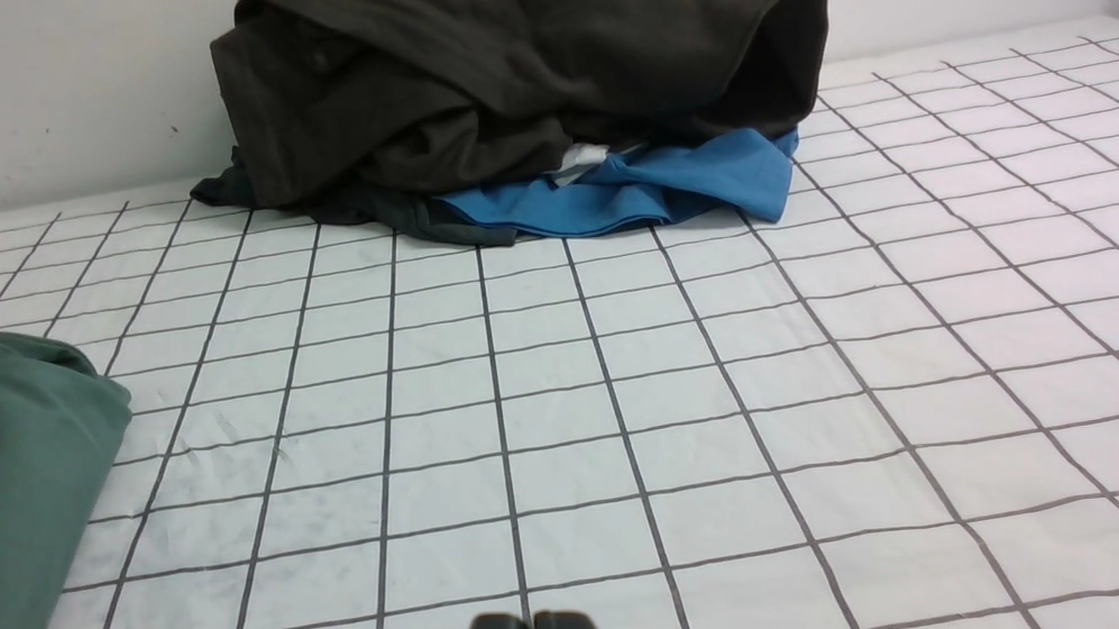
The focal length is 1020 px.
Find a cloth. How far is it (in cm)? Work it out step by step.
Pixel: (659, 187)
Endpoints: (445, 200), (792, 172)
Apparent size = √((792 − 445)² + (200 − 172)²) = 348 px
Actual size ≈ 19.4 cm
Distance from the camera = focal length × actual size / apparent size = 1020 × 19.4 / 348 = 56.9 cm
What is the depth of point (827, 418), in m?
0.396
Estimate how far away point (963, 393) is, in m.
0.397
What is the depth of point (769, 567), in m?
0.336
